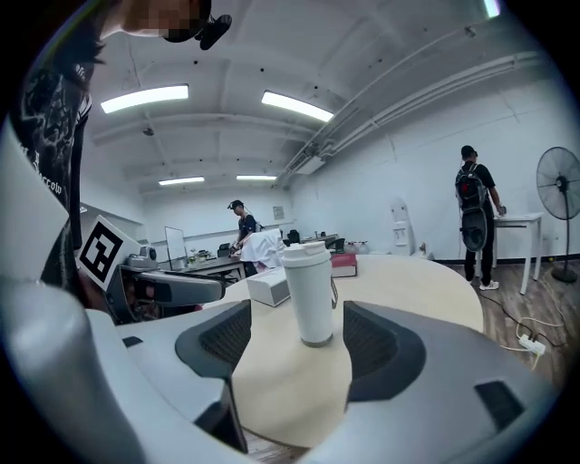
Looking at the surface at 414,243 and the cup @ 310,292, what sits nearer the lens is the cup @ 310,292.
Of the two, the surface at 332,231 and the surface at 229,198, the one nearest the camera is the surface at 332,231.
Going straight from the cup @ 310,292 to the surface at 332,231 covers 4.11m.
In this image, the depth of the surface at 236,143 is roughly 3.12m.
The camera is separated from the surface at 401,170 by 2.15m.
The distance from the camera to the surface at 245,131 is 2.61m.
